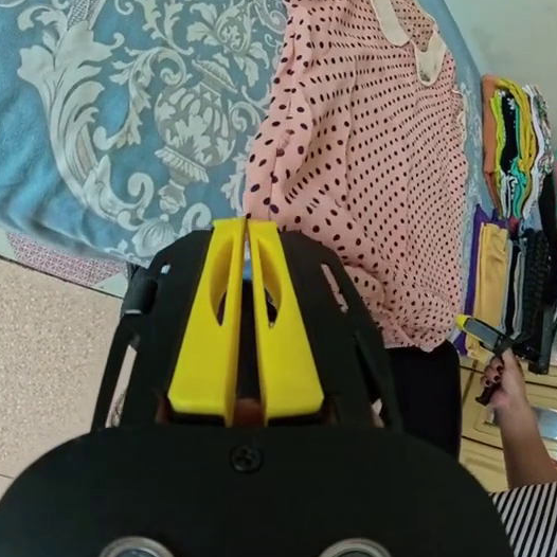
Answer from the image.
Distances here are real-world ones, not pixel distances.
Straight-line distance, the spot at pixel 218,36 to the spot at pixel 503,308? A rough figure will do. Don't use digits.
One hundred thirty-two centimetres
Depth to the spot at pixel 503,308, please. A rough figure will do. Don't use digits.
One hundred three centimetres
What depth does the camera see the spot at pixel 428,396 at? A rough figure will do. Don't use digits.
Sixty-two centimetres
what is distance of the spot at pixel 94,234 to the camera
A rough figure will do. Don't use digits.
Twenty-one centimetres
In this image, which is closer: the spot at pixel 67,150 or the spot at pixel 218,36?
The spot at pixel 67,150
